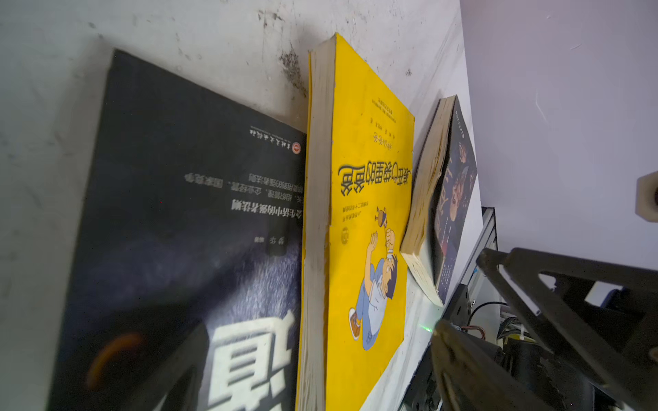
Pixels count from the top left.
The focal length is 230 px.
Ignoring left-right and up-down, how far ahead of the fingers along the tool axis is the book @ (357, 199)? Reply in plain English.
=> 2.8 inches in the pointing direction.
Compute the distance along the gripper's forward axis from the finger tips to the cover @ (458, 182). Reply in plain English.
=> About 8.5 inches, forward only.
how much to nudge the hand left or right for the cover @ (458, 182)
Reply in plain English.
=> I'd say 7.1 inches to the right.
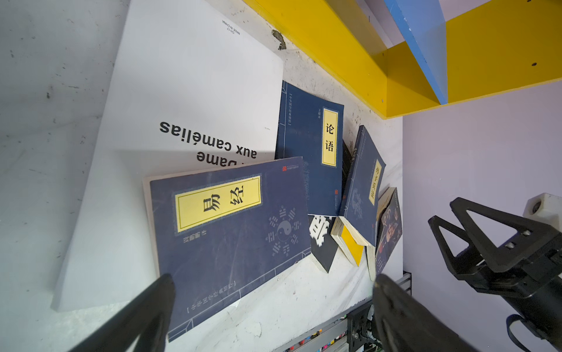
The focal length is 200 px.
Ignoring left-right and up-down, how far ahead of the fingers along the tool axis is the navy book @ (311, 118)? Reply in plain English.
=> 10.5 inches in the pointing direction.
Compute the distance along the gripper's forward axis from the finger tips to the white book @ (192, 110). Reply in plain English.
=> About 5.4 inches, forward only.
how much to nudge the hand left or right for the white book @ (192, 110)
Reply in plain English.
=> I'd say 3.1 inches to the left.
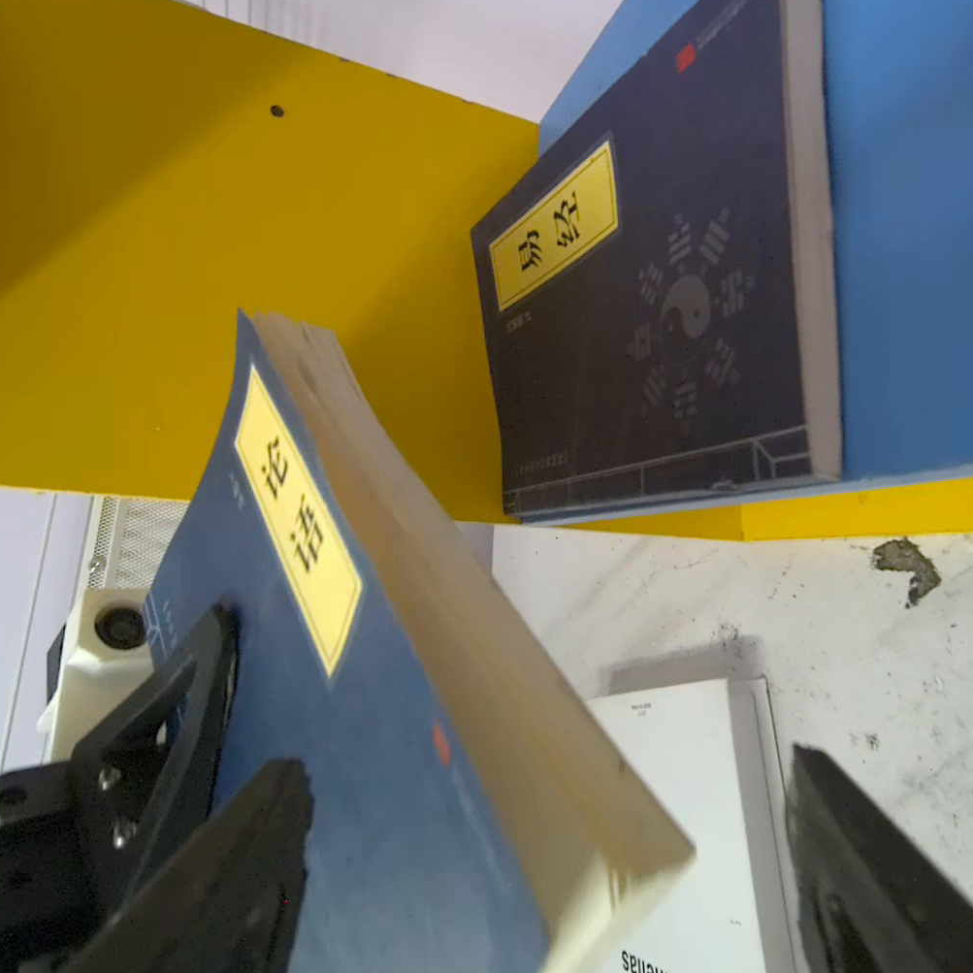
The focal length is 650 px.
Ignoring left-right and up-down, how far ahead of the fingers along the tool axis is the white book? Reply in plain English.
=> 4.4 inches in the pointing direction.
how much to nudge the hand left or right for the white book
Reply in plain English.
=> I'd say 3.4 inches to the right.
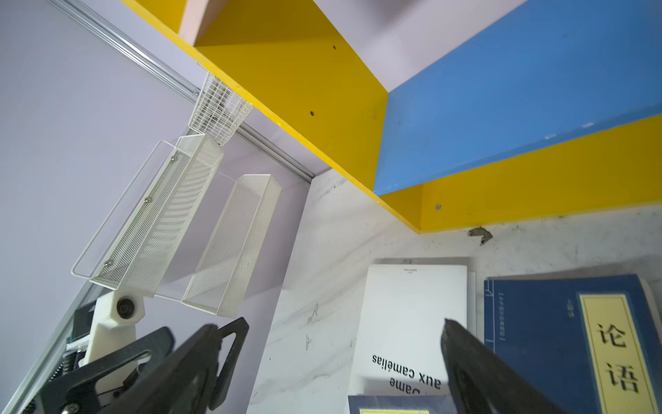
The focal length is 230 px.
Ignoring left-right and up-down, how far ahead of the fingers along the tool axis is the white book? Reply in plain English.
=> 7.3 inches in the pointing direction.
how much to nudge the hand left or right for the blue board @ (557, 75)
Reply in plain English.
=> I'd say 8.4 inches to the right.
